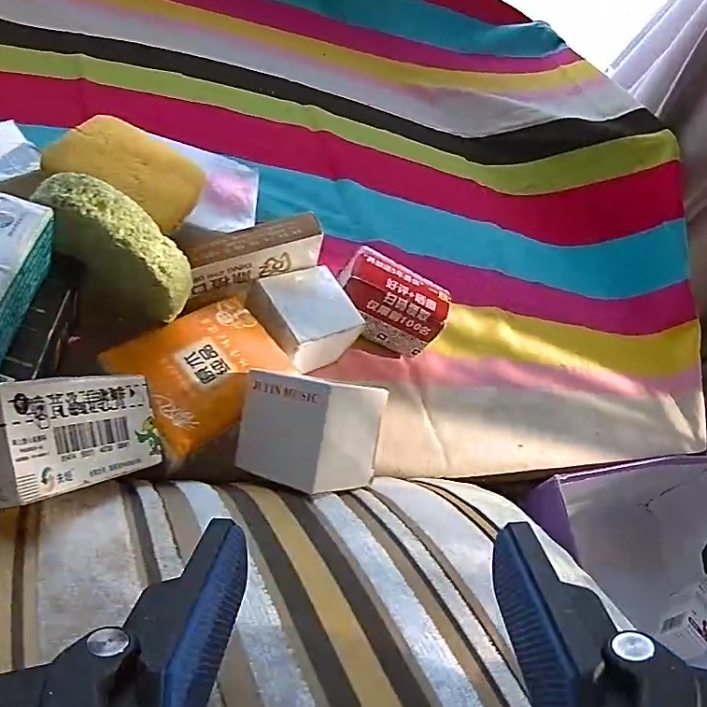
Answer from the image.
Considering only width, is the red box at (x=396, y=302) too wide to pass between fingers opened to 5 inches? Write 1 for yes and 0 for no.
0
is the red box at (x=396, y=302) down or up from the white box at (x=309, y=430) in the frame
up
